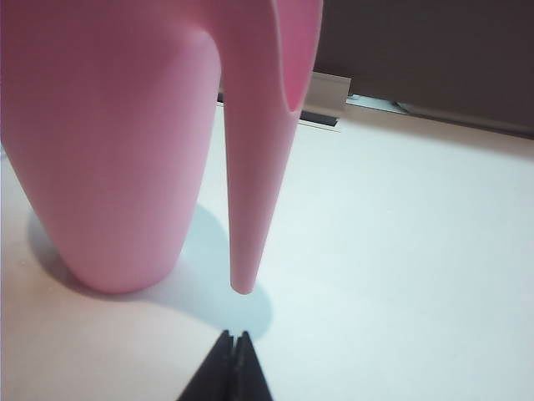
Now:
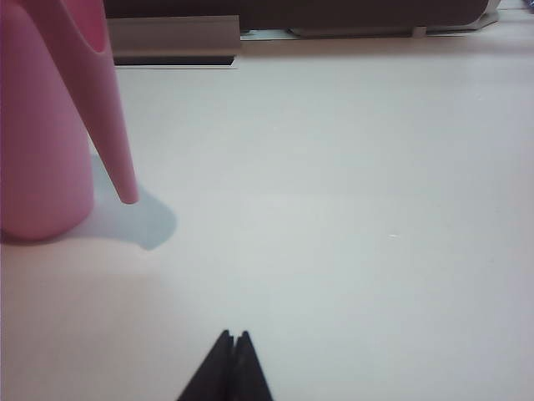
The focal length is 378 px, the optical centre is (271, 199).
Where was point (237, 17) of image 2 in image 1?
[349, 80]
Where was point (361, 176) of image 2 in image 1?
[507, 310]
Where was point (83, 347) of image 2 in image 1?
out of view
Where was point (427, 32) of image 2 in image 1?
out of view
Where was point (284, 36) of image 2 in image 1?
[388, 108]
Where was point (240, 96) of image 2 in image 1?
[345, 164]
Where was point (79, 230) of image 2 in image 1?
[156, 292]
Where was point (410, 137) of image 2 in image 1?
out of view
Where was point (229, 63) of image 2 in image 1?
[333, 125]
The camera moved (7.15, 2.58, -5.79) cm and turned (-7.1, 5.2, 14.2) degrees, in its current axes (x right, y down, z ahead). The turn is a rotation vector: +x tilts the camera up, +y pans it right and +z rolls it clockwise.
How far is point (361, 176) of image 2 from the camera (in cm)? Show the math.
Same point in image 1: (507, 310)
Lens distortion: small
With the camera's turn undone = (507, 310) rotated by (7.1, -5.2, -14.2) degrees = (471, 204)
Shift in x = 471 - 361 = 110 px
Pixels from centre = 471 - 271 = 200 px
Depth = (focal length * move right - pixels from centre * move ahead) / shift = (378 * 7.15 - 200 * (-5.79)) / 110 = (2702.7 - (-1158)) / 110 = 3860.7 / 110 = 35.1 cm
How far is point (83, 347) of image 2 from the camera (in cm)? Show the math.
Same point in image 1: out of view, so can't triangulate
Depth ≈ 22.9 cm
